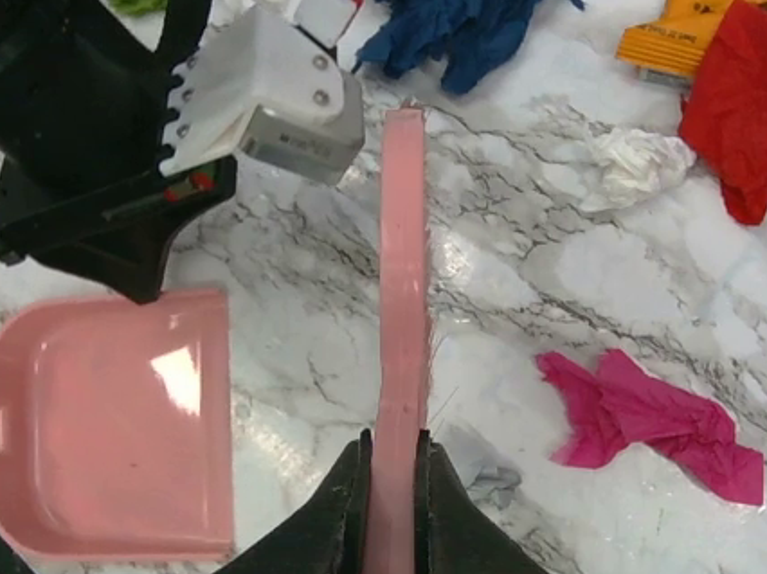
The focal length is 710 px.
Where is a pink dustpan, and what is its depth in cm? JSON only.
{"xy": [101, 432], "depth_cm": 39.2}
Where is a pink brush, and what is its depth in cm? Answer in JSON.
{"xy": [389, 486], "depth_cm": 13.0}
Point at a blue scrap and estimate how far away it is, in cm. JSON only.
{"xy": [452, 8], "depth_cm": 35.0}
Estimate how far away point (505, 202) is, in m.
0.366
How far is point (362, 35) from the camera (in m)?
0.381
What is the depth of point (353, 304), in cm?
37.5
